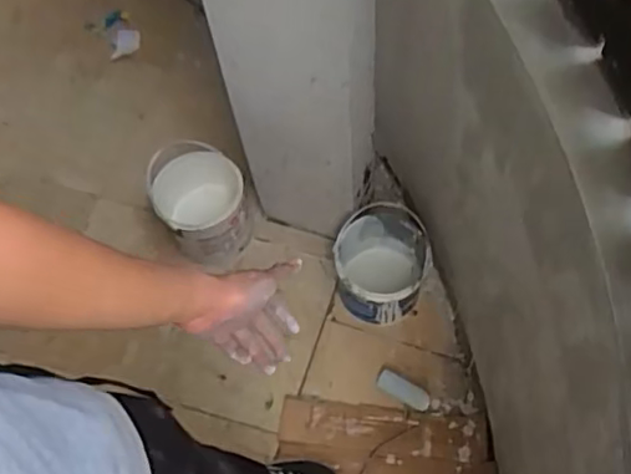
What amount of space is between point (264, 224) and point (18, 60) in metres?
0.930

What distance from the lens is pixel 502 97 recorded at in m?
0.913

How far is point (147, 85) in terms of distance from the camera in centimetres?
187.7

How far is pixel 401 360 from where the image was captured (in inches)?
57.51

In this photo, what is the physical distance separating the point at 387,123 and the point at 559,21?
1.864 feet

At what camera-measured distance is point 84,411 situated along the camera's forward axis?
0.540m

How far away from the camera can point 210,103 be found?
183.1cm

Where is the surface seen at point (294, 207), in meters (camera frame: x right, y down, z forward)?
(-0.041, -0.063, 1.528)

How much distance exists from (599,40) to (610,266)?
0.285 meters

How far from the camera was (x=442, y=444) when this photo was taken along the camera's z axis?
4.483 feet

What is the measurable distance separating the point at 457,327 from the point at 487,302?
26.4 centimetres

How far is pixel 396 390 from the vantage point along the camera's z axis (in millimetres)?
1429

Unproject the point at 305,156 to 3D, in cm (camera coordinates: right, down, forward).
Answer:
(-1.4, -15.0, 131.8)

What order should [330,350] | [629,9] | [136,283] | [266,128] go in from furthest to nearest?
[330,350] → [266,128] → [629,9] → [136,283]

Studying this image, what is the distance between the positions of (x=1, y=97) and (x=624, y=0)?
171.5 cm

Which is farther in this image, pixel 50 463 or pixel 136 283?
pixel 136 283

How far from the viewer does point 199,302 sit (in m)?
0.605

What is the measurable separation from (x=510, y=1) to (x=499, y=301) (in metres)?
0.493

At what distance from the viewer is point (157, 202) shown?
150.8cm

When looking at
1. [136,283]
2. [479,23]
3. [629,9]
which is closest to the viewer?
[136,283]

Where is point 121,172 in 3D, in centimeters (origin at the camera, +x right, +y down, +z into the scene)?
(-47.7, -15.9, 180.7)

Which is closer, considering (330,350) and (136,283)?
(136,283)
